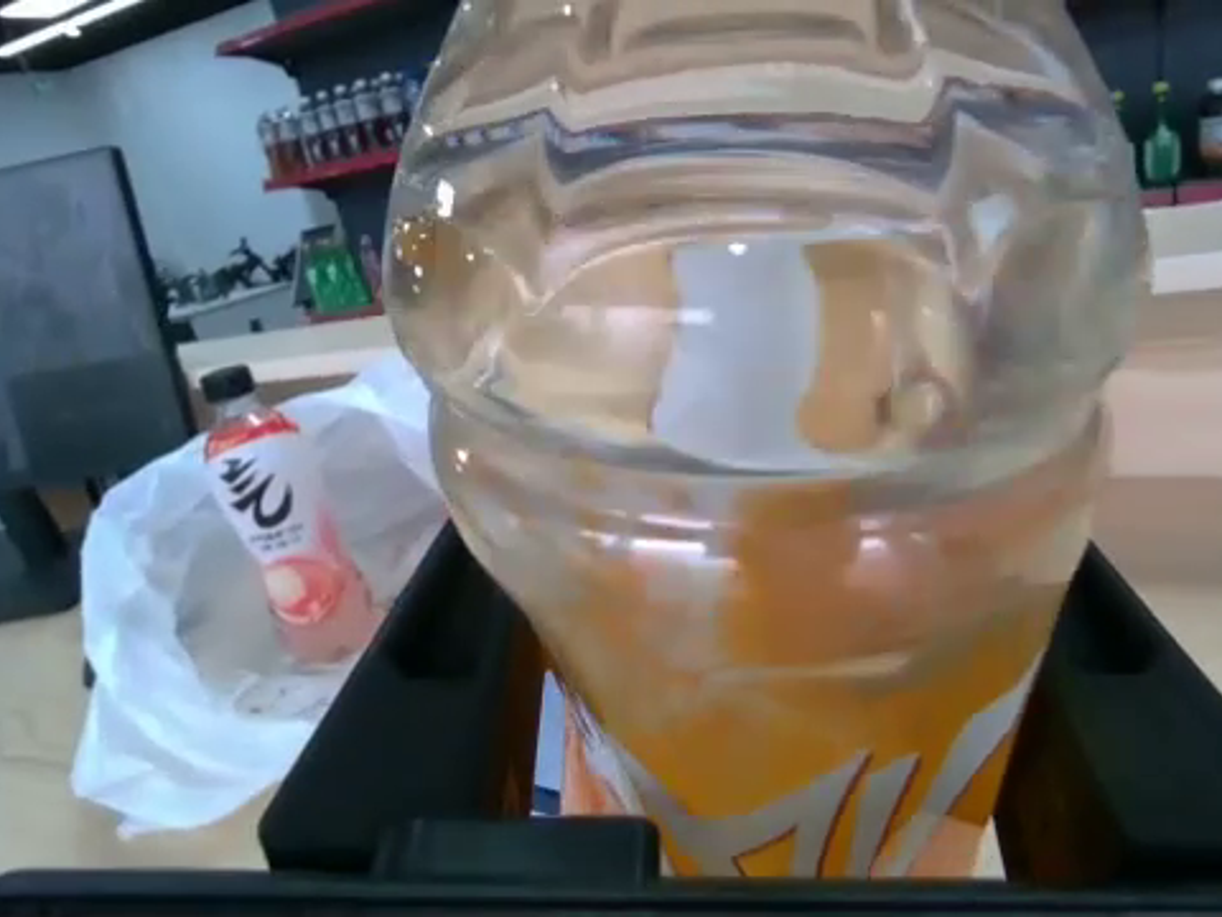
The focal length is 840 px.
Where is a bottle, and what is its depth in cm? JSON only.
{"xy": [266, 482], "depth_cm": 47.5}
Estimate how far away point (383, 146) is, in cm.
191.0
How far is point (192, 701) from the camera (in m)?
0.46
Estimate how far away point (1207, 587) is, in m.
0.41
